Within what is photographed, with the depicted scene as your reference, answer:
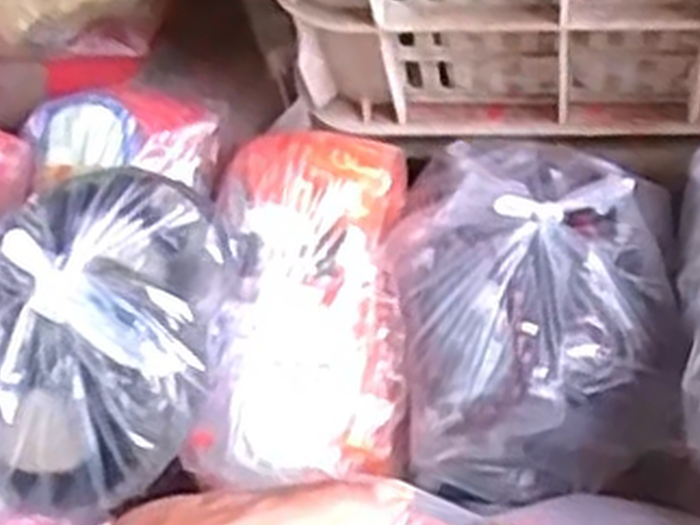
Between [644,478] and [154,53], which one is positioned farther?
[154,53]

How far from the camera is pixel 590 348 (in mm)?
566

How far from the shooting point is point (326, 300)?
23.97 inches

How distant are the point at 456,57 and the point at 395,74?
0.03 m

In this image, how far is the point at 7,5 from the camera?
0.69 m

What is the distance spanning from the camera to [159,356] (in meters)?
0.54

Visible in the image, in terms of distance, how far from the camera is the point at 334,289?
24.01 inches

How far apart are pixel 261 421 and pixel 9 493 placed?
0.362 feet

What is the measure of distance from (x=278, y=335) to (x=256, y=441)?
50 millimetres

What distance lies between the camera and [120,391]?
0.57 m

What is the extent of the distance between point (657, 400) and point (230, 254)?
0.21m

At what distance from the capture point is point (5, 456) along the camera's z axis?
1.869 feet

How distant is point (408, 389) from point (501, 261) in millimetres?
73

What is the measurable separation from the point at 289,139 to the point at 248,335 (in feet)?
0.32

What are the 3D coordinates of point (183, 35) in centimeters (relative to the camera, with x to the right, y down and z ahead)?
(-9.2, -12.6, 73.0)

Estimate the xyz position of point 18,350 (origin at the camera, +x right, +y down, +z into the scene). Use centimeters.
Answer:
(-13.8, 3.7, 56.4)

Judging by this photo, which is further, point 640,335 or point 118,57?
point 118,57

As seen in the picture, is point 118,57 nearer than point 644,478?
No

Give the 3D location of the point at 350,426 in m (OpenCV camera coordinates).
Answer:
(0.001, 0.074, 0.591)

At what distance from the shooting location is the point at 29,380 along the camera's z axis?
565 millimetres

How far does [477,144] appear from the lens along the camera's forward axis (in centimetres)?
65.0
